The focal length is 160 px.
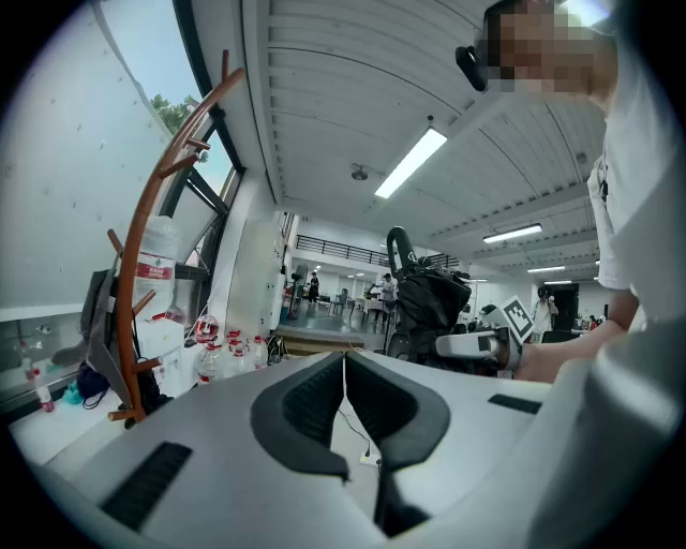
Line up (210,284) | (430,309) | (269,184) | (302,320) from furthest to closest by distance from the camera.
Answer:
(302,320) > (269,184) > (210,284) > (430,309)

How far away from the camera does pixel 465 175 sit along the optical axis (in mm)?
1638

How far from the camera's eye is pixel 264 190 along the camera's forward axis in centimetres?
215.9

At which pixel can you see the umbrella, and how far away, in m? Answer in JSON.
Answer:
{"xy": [429, 302], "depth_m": 0.201}

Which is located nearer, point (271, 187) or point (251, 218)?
point (251, 218)

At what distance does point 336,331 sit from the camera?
3237mm

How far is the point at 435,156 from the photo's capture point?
1503 millimetres

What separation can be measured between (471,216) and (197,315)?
177.53 inches

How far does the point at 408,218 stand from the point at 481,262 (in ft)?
8.82

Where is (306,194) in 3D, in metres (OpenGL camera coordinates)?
(-0.714, 1.506, -2.869)

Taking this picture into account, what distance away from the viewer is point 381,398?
0.07 metres

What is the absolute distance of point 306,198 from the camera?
9.951 ft

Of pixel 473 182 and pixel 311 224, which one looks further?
pixel 311 224

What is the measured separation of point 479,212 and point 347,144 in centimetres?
253.6

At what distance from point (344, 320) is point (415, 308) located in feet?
12.65

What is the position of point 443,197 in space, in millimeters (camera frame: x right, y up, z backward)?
(1605, 1220, -2230)

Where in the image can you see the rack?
(131, 263)

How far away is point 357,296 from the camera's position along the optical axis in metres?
4.25

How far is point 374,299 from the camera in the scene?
4.00m
